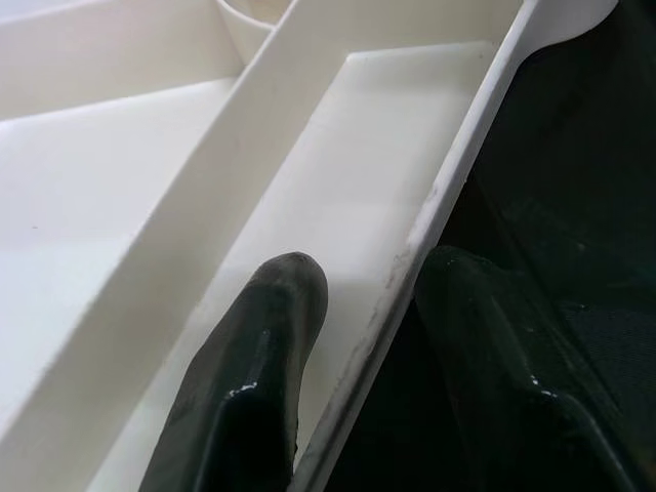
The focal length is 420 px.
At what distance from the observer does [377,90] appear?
16.0 cm

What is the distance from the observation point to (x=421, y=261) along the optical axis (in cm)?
8.9

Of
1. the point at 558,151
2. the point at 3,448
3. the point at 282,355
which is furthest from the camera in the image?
the point at 558,151

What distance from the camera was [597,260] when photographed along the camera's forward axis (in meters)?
0.11

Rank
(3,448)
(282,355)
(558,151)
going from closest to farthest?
(282,355), (3,448), (558,151)

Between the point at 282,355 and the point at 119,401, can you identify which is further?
the point at 119,401

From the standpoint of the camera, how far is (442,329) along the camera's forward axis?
3.12 inches

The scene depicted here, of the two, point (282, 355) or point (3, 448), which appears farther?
point (3, 448)

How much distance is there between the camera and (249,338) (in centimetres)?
6.3

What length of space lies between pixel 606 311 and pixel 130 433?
0.13 m

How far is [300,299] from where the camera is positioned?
0.08m

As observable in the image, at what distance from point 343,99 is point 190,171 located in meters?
0.07

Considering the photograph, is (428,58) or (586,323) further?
(428,58)

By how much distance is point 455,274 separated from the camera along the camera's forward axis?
76 mm

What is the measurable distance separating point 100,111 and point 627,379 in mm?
245

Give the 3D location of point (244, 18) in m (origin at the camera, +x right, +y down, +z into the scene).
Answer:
(-0.031, -0.080, 0.147)

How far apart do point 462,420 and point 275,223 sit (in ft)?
0.28

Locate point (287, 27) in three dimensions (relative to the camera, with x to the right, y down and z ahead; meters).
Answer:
(-0.016, -0.077, 0.146)

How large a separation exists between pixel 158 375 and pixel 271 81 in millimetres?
104

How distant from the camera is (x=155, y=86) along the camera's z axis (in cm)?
20.3

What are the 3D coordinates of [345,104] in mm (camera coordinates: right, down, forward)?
(5, -54, 160)

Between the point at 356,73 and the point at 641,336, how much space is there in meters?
0.13

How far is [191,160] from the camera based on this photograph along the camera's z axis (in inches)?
5.02
